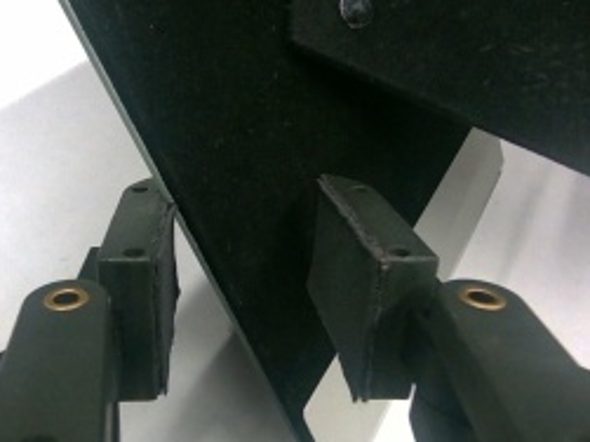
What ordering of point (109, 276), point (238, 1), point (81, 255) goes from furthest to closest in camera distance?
1. point (81, 255)
2. point (238, 1)
3. point (109, 276)

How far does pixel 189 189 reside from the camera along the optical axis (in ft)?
0.311

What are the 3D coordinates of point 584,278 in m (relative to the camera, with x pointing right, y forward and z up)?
(0.102, 0.200, -0.021)

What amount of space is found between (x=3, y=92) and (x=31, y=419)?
0.544ft

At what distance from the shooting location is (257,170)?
104mm

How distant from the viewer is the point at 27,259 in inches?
5.38

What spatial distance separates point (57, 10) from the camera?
0.713 ft

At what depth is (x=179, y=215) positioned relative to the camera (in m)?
0.096

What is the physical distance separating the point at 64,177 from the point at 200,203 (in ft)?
0.284

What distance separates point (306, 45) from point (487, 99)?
0.050m

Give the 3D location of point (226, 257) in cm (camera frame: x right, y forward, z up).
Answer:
(-1.4, 10.0, -0.7)

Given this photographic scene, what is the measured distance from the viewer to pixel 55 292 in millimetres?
69

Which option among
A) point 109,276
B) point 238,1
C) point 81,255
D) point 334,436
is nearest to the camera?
point 109,276

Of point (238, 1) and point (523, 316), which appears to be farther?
point (238, 1)

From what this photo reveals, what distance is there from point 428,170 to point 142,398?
0.101 meters

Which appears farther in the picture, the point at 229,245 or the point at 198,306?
the point at 198,306

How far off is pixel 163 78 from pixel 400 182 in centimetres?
7.1

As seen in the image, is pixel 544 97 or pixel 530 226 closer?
pixel 544 97

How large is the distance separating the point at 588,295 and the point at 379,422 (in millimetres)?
104

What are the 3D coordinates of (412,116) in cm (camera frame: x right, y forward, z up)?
(3.0, 14.1, 2.7)

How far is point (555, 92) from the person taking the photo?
0.447 ft

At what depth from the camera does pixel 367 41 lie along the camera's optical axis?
0.364ft

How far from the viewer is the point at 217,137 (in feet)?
0.322
